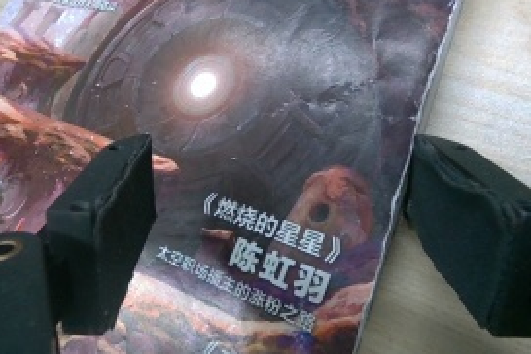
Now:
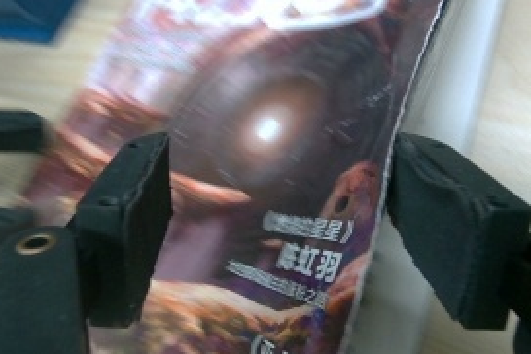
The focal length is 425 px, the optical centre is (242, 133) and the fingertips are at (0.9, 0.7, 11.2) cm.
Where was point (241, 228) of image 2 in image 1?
[169, 205]
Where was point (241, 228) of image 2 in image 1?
[169, 205]
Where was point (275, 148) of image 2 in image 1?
[210, 110]
